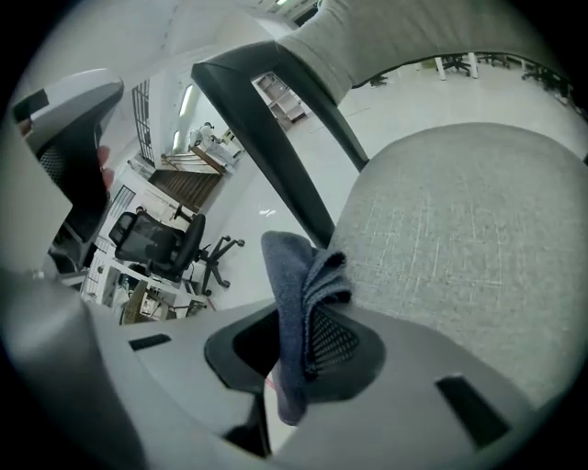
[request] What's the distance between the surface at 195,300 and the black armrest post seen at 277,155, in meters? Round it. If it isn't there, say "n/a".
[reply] Close to 1.7 m.
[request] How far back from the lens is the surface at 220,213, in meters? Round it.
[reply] Roughly 1.9 m from the viewpoint.
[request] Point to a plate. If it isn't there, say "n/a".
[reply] n/a
